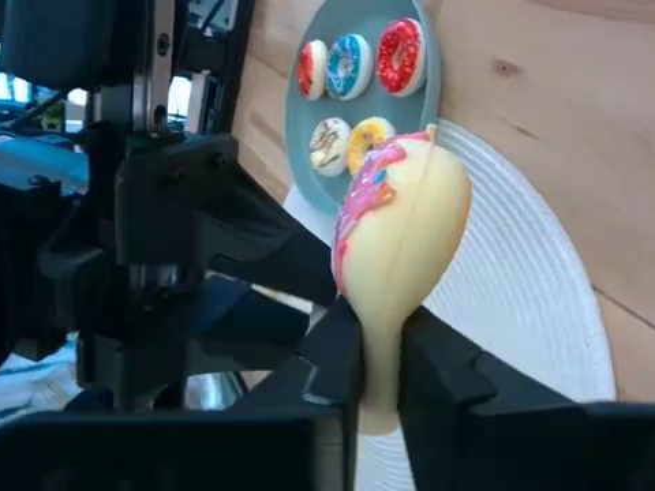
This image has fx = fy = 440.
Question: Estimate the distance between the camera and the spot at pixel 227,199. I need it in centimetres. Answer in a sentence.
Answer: The depth is 15.1cm.

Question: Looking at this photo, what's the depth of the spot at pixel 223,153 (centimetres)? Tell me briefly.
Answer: 15.0cm.

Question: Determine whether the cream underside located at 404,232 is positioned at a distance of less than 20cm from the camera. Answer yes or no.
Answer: yes

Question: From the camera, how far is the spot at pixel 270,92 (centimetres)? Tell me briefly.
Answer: Roughly 49.1cm.

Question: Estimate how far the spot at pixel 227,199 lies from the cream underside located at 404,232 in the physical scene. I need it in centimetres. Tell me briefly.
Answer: About 8.0cm, straight-line.

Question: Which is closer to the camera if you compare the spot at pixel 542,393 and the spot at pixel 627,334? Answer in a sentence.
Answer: Pretty sure it's the spot at pixel 542,393.

